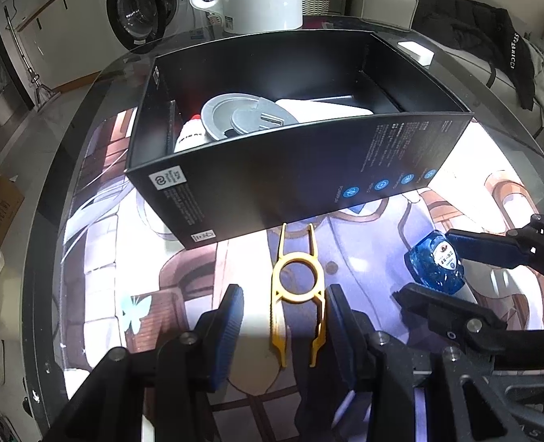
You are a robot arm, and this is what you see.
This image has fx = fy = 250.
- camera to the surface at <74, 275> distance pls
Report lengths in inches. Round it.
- 5 in
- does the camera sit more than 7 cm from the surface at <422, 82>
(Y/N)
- Y
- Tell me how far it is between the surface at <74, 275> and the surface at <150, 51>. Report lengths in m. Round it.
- 0.41 m
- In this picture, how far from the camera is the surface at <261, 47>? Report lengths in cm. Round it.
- 15 cm
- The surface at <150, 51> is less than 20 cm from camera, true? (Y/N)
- N
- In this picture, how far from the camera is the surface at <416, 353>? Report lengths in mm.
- 66 mm
